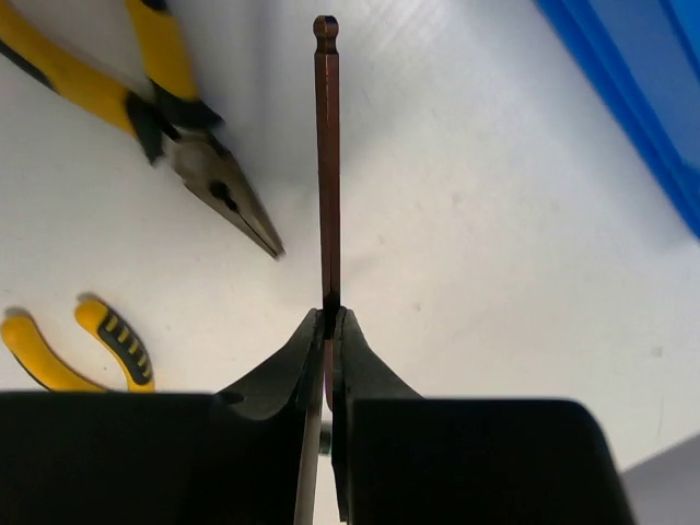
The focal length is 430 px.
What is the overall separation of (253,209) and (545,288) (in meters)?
0.17

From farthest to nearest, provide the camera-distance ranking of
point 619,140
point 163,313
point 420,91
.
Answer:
point 163,313, point 619,140, point 420,91

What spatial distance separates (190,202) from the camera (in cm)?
18.8

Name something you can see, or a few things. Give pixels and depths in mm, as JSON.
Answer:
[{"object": "thin dark hex key", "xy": [327, 153], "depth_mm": 110}]

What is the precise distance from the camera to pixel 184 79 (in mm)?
148

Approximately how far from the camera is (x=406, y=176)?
0.19 metres

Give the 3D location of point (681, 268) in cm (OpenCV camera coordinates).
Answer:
(20.1, 0.0, 25.6)

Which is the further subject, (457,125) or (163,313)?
(163,313)

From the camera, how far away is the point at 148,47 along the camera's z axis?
0.14m

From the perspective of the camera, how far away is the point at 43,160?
168mm

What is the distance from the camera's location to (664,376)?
1.086 feet

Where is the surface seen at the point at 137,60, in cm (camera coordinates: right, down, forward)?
(-7.6, -7.4, 15.0)

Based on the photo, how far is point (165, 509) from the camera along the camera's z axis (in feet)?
0.09

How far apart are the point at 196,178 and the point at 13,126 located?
0.07 meters

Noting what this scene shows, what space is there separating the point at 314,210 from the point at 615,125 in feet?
0.47

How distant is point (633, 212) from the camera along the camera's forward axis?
0.23m

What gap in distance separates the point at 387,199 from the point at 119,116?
11.3 centimetres

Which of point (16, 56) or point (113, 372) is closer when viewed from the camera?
point (16, 56)
